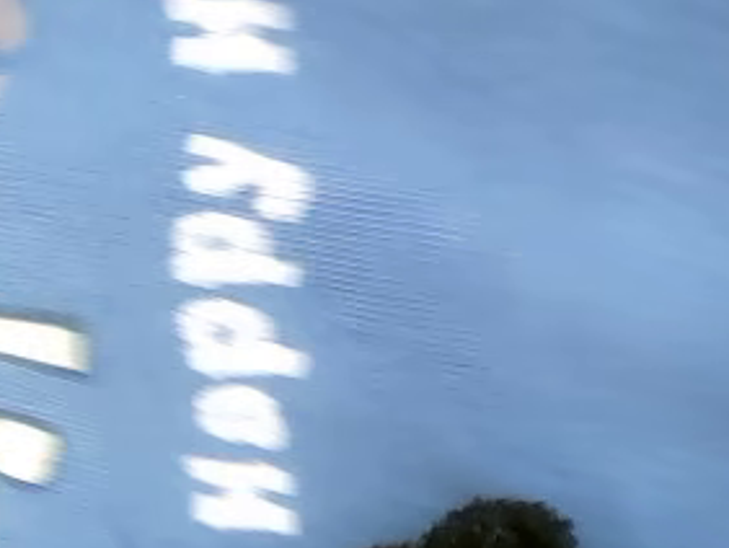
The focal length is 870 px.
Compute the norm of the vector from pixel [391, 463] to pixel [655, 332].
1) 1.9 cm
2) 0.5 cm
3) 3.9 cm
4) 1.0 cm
3
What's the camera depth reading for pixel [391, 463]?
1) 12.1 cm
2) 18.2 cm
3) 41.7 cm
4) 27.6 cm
1
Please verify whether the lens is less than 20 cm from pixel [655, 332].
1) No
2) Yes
2
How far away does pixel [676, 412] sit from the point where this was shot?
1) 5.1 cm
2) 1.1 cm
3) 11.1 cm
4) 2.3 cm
3
